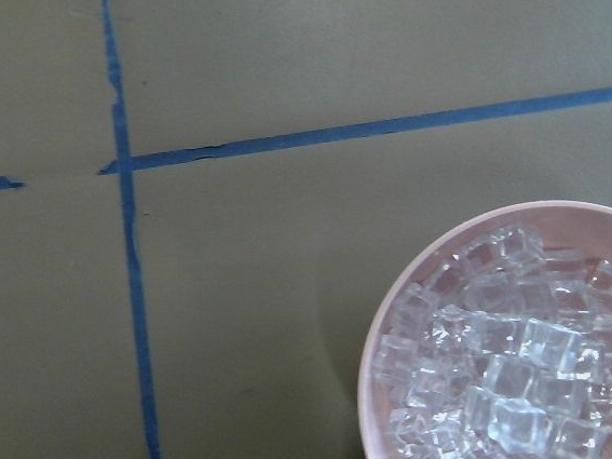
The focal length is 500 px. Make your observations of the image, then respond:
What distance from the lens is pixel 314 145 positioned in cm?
36.1

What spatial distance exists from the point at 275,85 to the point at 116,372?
23.5 cm

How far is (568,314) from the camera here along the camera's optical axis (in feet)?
0.966

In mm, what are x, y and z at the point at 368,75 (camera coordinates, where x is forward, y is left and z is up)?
(364, -46, 112)

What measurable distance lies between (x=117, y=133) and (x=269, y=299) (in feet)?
0.537

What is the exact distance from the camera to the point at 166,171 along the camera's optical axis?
0.362 m

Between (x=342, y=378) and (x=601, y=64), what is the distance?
0.294m

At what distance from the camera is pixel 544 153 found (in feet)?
1.175

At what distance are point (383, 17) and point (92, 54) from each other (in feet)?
0.708

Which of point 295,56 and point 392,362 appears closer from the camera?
point 392,362

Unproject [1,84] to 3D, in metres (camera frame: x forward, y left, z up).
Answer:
(0.368, 0.224, 0.107)

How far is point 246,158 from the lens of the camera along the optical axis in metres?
0.361

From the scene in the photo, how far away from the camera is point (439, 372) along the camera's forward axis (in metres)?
0.298

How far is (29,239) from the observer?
360 millimetres

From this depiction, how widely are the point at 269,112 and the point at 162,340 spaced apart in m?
0.180

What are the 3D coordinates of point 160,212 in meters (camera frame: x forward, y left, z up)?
(0.360, 0.105, 0.012)

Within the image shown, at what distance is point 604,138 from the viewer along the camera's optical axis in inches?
14.10

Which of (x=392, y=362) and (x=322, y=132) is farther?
(x=322, y=132)

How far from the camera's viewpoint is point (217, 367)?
0.352 meters

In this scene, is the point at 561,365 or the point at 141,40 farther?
the point at 141,40

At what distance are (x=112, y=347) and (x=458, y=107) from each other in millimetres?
301
